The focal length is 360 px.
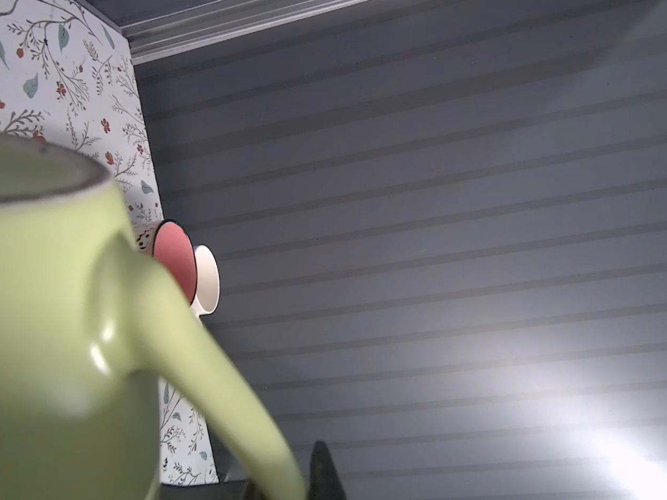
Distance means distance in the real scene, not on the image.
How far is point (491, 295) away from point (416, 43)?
373 millimetres

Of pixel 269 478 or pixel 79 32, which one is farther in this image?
pixel 79 32

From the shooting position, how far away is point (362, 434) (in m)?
0.619

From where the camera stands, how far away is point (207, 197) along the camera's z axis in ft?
1.901

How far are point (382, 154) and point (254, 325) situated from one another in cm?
33.6

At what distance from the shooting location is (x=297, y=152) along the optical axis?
1.869ft

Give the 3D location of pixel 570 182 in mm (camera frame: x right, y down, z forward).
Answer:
(337, -91, 566)

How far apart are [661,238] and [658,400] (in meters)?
0.231

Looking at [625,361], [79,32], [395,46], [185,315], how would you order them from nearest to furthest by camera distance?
[185,315] < [79,32] < [395,46] < [625,361]

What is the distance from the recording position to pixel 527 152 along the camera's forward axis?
0.563 metres

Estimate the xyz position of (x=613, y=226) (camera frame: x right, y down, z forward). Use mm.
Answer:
(399, -31, 572)

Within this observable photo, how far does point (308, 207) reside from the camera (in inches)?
22.78

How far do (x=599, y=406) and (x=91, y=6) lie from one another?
3.010 ft

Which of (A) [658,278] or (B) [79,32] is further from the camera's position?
(A) [658,278]

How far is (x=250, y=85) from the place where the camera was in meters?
0.560

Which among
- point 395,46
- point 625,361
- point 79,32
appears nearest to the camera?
point 79,32

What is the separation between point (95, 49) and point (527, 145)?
1.987 feet

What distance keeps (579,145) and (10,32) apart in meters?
0.699

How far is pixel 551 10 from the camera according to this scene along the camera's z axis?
543 millimetres

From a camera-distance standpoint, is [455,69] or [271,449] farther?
[455,69]

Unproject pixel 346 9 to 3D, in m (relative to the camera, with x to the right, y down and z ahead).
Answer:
(0.015, -0.337, 0.548)

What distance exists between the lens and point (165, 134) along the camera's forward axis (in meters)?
0.569

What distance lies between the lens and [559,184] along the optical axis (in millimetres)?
567
